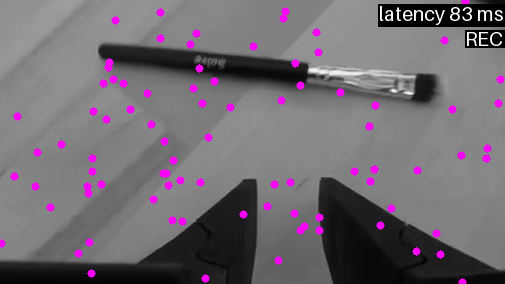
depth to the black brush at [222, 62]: 0.132 m
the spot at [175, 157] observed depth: 0.124 m
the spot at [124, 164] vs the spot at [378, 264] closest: The spot at [378, 264]
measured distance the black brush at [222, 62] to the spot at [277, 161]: 0.043 m
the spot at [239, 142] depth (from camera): 0.126 m
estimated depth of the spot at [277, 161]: 0.124 m
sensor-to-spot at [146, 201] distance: 0.119 m
